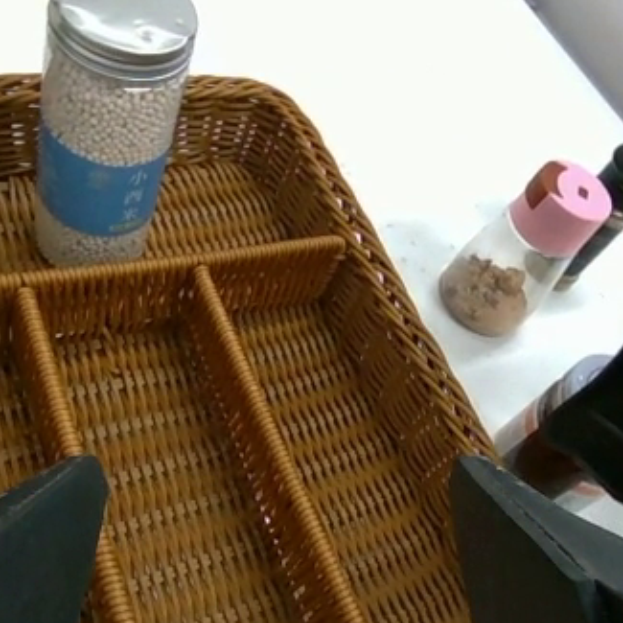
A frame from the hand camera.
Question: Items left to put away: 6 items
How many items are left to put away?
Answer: There are 6 items left to put away.

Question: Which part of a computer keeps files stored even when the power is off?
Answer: The storage drive

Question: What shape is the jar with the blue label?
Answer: The jar is a cylinder.

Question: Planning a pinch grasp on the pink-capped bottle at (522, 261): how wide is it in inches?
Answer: A grasp on the pink-capped bottle at (522, 261) requires a jaw opening of about 2.0 inches.

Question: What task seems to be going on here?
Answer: Sorting jars and bottles into a basket

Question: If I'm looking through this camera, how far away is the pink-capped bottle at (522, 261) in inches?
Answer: The depth of the pink-capped bottle at (522, 261) is 17.3 inches.

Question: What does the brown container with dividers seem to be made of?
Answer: It seems to be made of woven wicker or a rattan-like material.

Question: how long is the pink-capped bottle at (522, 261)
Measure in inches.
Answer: The estimated length of the pink-capped bottle at (522, 261) is 4.6 inches.

